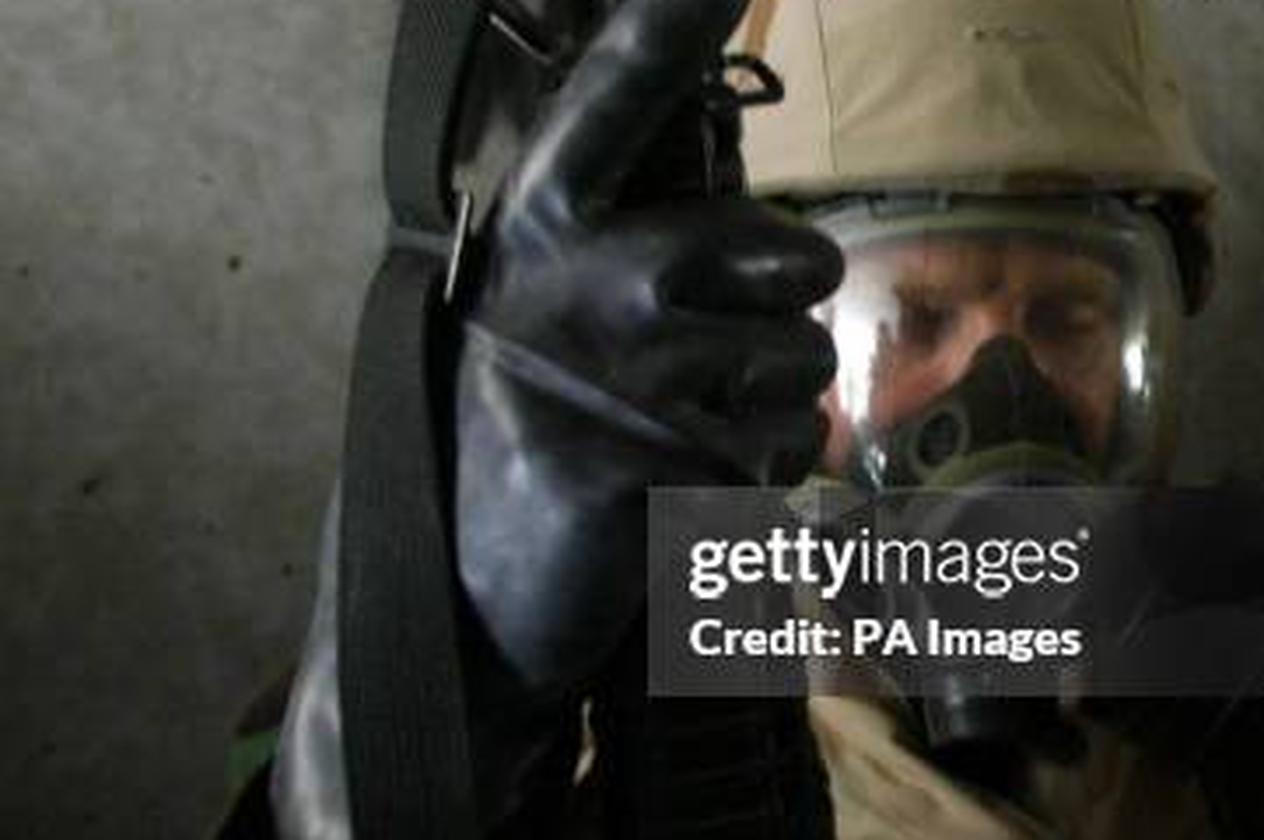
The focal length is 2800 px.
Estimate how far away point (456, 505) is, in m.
0.865
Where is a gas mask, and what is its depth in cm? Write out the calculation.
Position in the image: (999, 372)
Endpoints: (964, 771), (1027, 197)
Apparent size = √((1027 − 964)² + (771 − 197)²) = 577 px
Physical size ≈ 24.1 cm
Distance = focal length × physical size / apparent size = 2800 × 24.1 / 577 = 116.9 cm
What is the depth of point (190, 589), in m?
1.321
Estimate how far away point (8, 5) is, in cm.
128.9
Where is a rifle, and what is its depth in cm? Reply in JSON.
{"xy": [695, 757], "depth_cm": 88.4}
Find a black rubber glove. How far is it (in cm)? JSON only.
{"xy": [589, 400], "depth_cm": 84.7}
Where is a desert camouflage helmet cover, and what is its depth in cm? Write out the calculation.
Position in the image: (964, 57)
Endpoints: (754, 5), (1185, 110)
Apparent size = √((1185 − 754)² + (110 − 5)²) = 444 px
Physical size ≈ 19.0 cm
Distance = focal length × physical size / apparent size = 2800 × 19.0 / 444 = 119.8 cm
